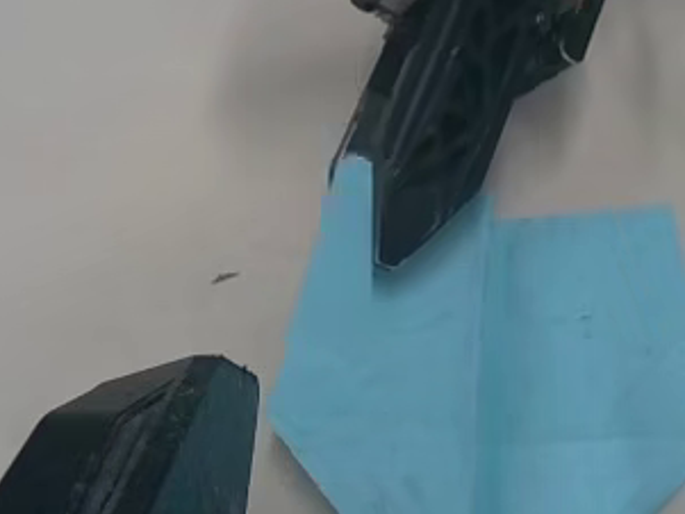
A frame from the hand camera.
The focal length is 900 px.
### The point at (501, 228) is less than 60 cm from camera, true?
Yes.

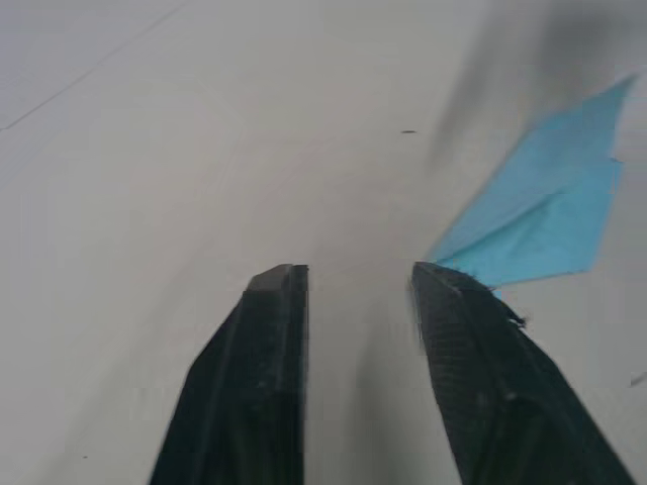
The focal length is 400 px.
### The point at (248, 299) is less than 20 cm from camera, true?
Yes.

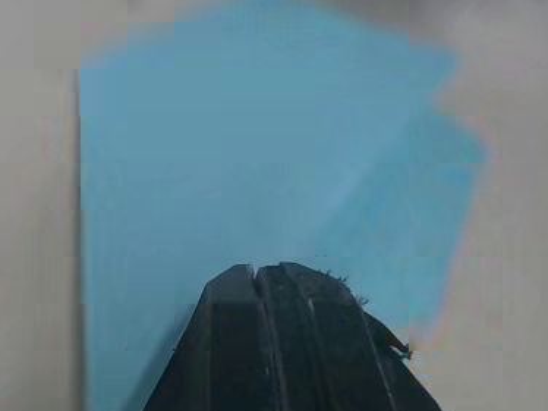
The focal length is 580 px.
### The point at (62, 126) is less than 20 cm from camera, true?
Yes.

